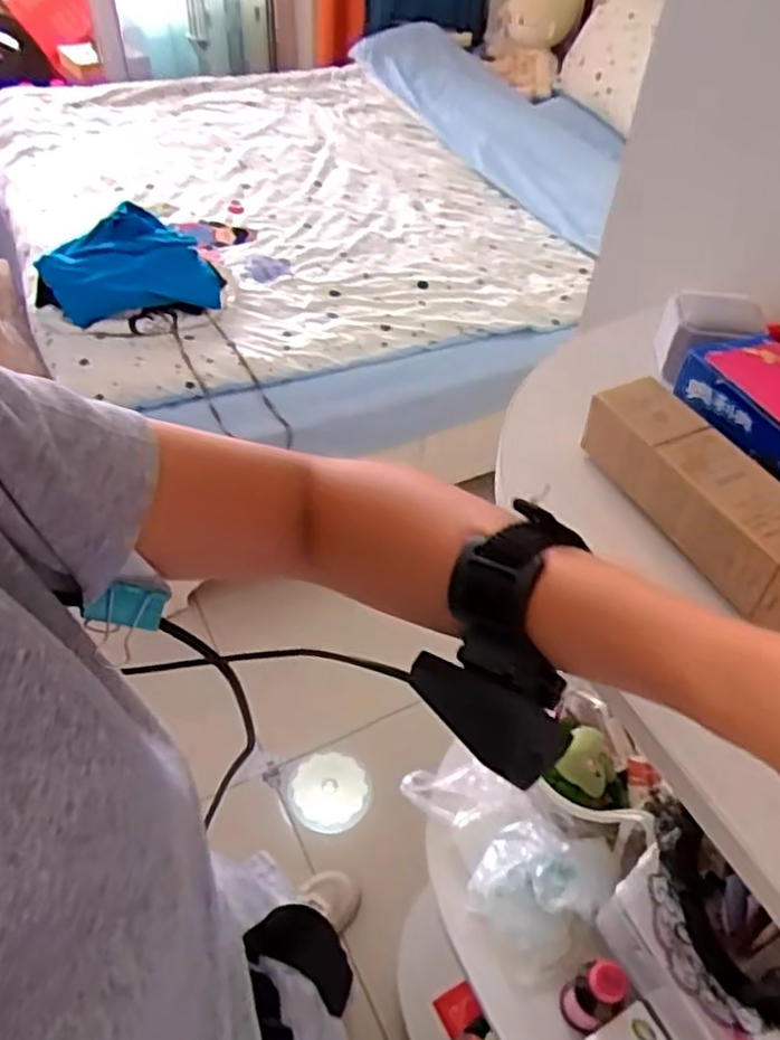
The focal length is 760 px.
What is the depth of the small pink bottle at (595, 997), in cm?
65.7
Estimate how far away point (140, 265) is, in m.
1.540
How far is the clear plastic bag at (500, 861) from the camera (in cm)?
76.0
